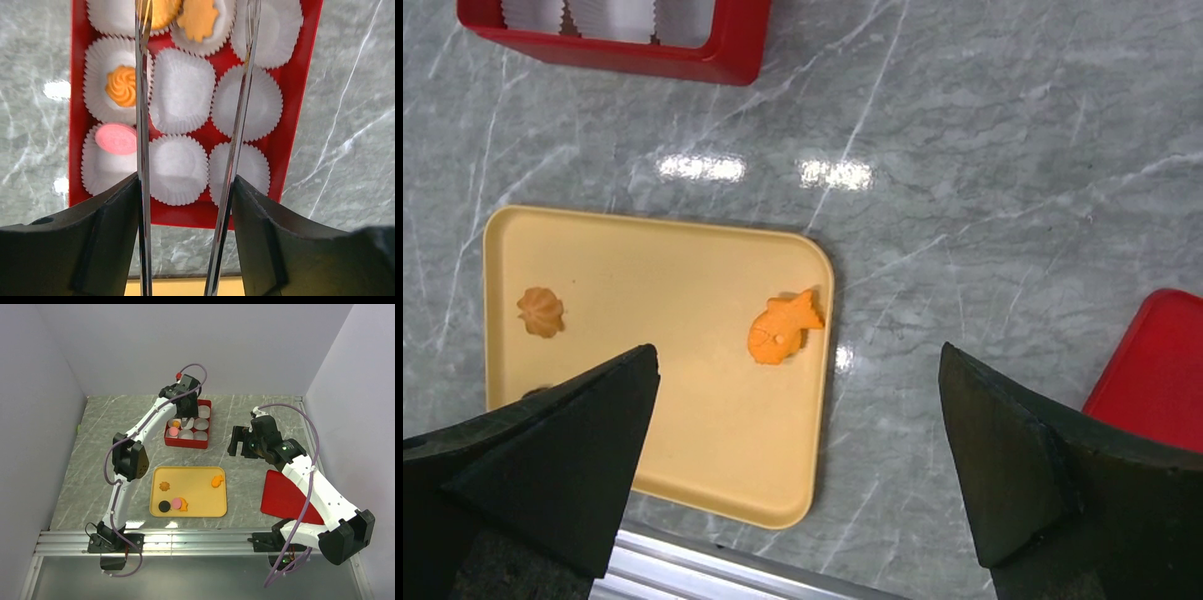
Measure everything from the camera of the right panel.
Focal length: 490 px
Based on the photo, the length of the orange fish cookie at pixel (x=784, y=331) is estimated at 6.1 cm.
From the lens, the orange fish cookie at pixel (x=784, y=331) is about 33.8 cm away.
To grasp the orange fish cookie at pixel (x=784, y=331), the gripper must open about 3.8 cm.
